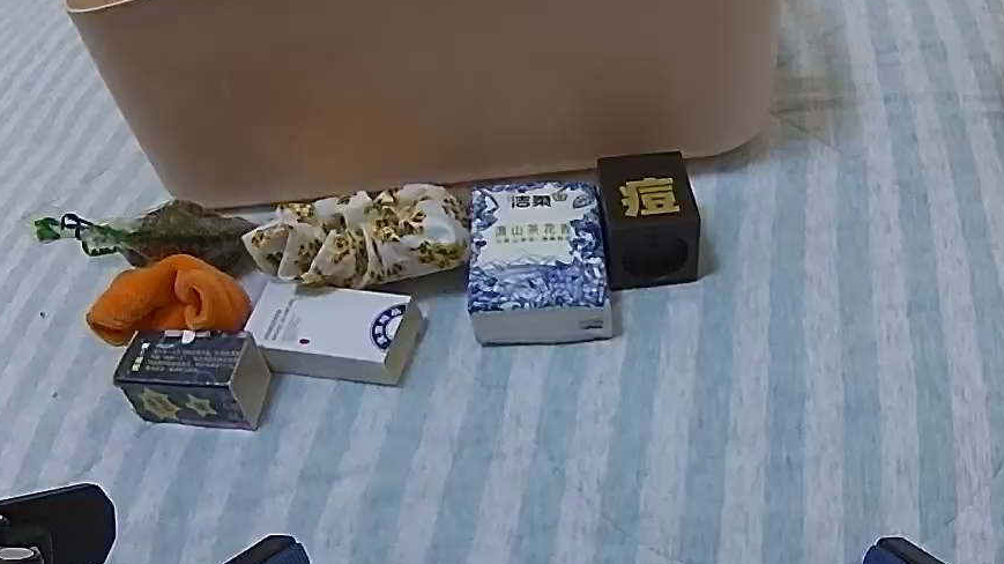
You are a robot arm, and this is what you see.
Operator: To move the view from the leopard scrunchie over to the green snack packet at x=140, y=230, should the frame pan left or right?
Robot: left
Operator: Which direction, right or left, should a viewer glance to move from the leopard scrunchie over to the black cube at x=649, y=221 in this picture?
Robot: right
